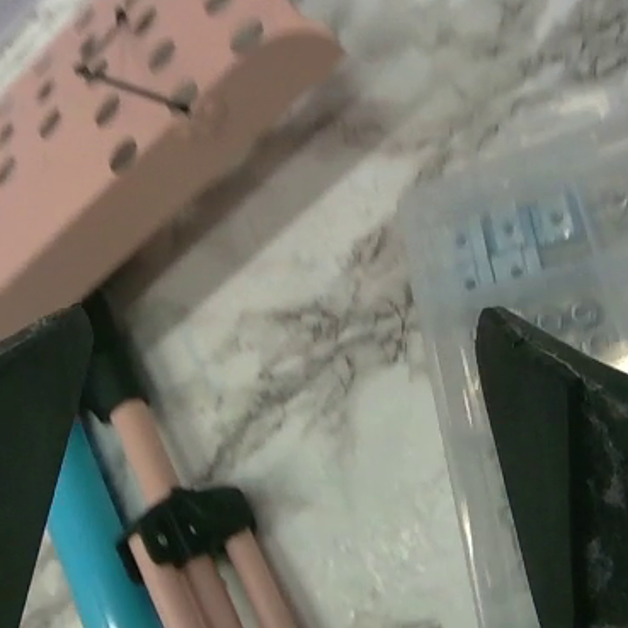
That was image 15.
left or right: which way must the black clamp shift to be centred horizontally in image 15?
Right.
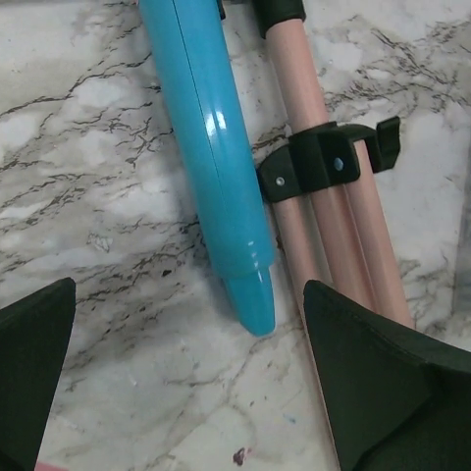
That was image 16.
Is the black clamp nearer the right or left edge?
Right.
